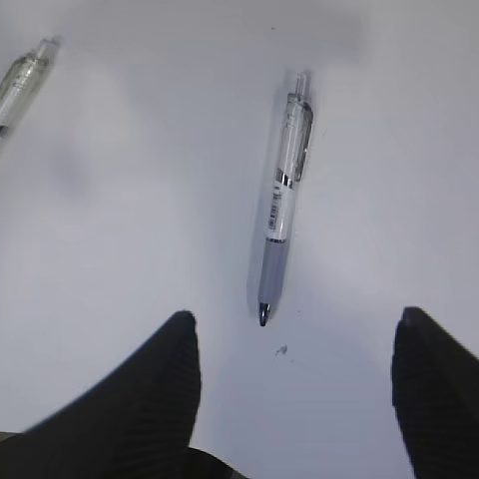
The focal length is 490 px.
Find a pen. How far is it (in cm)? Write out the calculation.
Pixel: (298, 115)
Edge pixels: (264, 326), (306, 73)
Span in pixels = √((306 − 264)² + (326 − 73)²) = 256 px
Actual span ≈ 14.9 cm
Distance from the camera = focal length × actual span ÷ span in pixels = 490 × 14.9 ÷ 256 = 28.5 cm
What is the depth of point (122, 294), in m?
0.300
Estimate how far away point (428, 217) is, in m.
0.289
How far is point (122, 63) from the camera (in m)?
0.276
